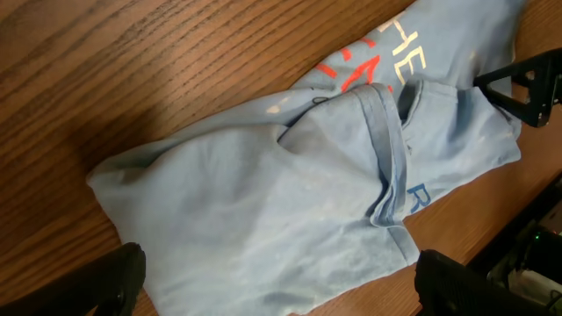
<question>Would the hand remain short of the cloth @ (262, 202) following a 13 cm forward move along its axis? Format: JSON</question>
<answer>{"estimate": false}</answer>
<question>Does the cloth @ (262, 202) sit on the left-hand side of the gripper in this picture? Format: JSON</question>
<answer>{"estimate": true}</answer>
